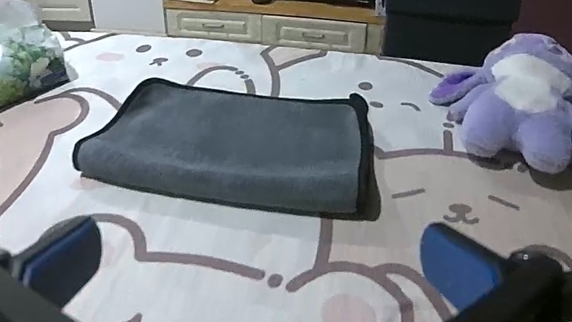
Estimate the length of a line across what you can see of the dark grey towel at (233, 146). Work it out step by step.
Physical size ≈ 30.6 cm
Edge pixels: (93, 135), (370, 157)
Size in pixels = sqrt((370 - 93)^2 + (157 - 135)^2) = 278 px
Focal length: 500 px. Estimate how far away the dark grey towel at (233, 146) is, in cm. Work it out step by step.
Distance = focal length * physical size / size in pixels = 500 * 30.6 / 278 = 55.0 cm
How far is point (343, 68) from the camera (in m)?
0.703
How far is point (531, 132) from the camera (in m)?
0.472
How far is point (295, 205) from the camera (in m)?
0.457
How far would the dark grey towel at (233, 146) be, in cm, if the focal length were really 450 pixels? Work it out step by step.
Distance = focal length * physical size / size in pixels = 450 * 30.6 / 278 = 49.5 cm
